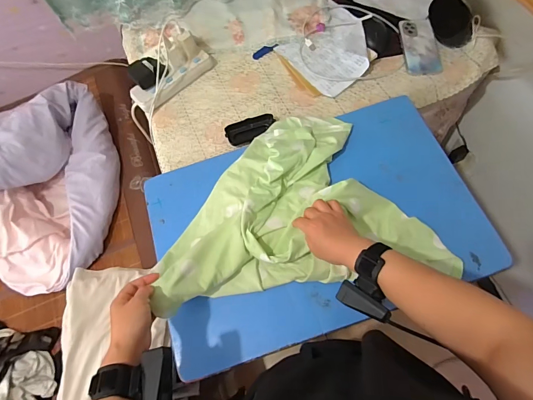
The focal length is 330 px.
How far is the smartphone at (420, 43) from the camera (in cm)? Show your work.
Opposite edges: (415, 20), (425, 75)
True span across the line of sight: about 13.1 cm
Span in pixels = sqrt((425 - 415)^2 + (75 - 20)^2) = 56 px
Distance from the camera = focal length * true span / span in pixels = 330 * 13.1 / 56 = 77.2 cm
